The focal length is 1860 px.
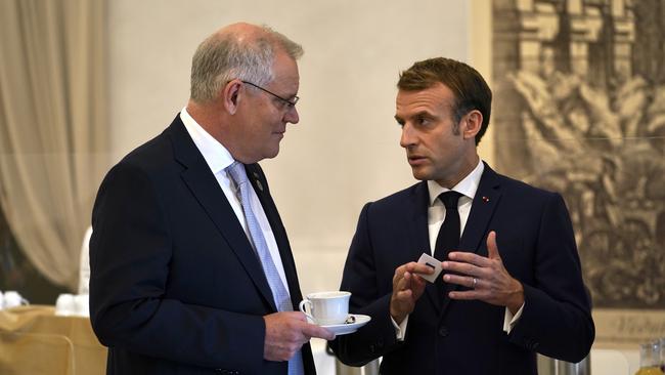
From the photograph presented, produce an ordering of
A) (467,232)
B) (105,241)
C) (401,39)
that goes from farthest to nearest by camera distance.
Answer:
1. (401,39)
2. (467,232)
3. (105,241)

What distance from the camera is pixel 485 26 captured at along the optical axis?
10602 mm

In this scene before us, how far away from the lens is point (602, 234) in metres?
9.98

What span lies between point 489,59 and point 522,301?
6.16m

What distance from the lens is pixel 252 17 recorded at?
1226 centimetres

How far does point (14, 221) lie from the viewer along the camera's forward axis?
1191 centimetres

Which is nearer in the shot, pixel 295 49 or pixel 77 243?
pixel 295 49

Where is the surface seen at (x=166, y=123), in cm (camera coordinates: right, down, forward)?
(-113, -43, 1259)

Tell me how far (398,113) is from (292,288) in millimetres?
724

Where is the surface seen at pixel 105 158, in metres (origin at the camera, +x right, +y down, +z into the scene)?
(-1.51, -0.19, 12.42)

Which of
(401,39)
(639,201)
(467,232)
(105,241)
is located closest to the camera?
(105,241)

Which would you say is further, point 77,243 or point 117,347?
point 77,243

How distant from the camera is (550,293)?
4.62 m

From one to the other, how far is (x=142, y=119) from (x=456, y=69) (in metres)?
7.83

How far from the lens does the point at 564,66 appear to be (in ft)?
33.1

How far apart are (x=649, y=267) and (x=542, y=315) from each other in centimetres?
541

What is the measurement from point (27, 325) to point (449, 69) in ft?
12.6

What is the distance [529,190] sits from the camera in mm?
4859

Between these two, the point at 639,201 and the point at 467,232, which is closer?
the point at 467,232

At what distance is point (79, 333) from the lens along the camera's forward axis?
7.53m

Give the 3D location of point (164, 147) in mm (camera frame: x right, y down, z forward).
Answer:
(-380, -91, 4199)

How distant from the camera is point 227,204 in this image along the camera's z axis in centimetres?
420

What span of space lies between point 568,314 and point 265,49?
101cm
